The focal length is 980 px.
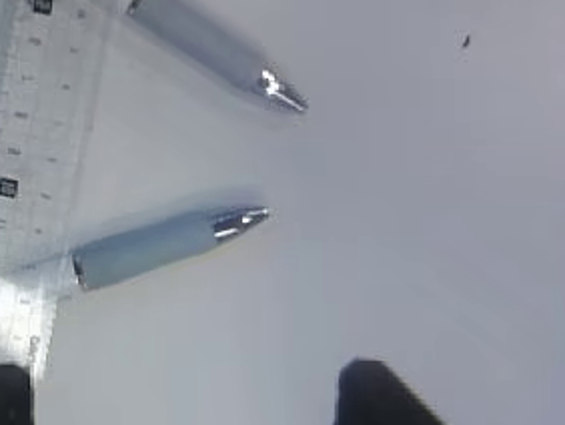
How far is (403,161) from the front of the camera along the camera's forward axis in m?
0.283

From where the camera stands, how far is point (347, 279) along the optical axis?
0.935 ft

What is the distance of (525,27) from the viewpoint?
28.2 cm

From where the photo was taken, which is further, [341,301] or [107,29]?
[341,301]

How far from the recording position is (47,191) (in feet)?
0.886

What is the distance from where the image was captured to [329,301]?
285 mm

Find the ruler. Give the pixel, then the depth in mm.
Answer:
[41,87], 266 mm

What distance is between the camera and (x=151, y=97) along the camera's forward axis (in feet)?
0.897

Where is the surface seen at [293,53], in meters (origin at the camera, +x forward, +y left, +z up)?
(0.276, -0.003, 0.044)

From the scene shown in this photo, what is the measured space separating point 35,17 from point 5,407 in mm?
180

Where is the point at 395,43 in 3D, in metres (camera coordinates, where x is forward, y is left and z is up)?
(0.278, -0.031, 0.047)

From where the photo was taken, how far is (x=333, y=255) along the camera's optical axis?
0.931ft

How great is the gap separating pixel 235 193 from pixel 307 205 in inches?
0.81

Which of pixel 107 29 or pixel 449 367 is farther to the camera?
pixel 449 367

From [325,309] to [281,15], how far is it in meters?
0.084

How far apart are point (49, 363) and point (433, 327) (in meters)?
0.110

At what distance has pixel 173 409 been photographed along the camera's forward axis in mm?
285
